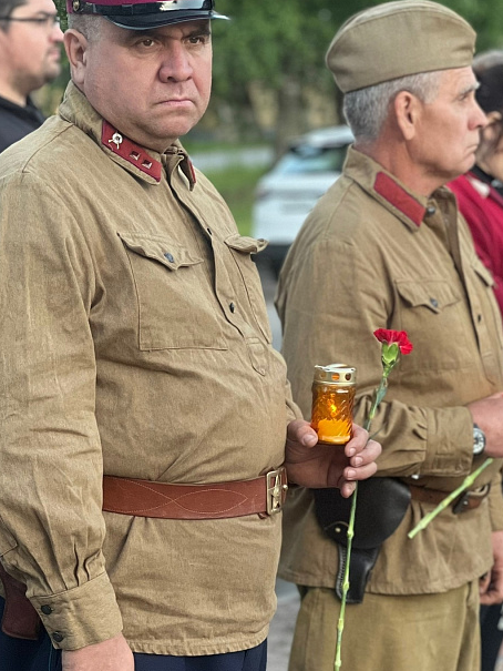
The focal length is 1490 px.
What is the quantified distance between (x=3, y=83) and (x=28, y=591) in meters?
2.58

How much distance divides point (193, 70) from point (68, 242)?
443 mm

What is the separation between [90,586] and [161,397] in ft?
1.17

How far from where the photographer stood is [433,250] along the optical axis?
3408 mm

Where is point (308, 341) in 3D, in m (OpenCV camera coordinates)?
(0.13, 0.01, 3.27)

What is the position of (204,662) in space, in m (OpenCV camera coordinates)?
(-0.08, 0.58, 2.63)

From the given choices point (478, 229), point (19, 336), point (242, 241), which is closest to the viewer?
point (19, 336)

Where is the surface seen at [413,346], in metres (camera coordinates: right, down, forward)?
(0.36, 0.02, 3.31)

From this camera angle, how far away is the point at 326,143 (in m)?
19.2

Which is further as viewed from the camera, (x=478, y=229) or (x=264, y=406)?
(x=478, y=229)

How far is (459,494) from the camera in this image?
3351mm

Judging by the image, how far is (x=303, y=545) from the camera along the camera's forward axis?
11.0ft

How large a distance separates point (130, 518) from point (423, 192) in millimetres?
1267

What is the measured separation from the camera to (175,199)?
2744mm

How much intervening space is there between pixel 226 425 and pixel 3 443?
421mm

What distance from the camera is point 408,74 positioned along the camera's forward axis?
342 cm

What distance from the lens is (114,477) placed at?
101 inches

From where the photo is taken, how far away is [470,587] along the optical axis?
3439 mm

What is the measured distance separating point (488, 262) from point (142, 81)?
2420 millimetres

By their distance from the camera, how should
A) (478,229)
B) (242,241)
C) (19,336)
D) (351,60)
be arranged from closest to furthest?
(19,336) < (242,241) < (351,60) < (478,229)

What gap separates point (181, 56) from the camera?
2.67 metres

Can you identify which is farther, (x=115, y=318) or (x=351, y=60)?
(x=351, y=60)

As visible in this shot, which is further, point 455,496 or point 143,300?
point 455,496
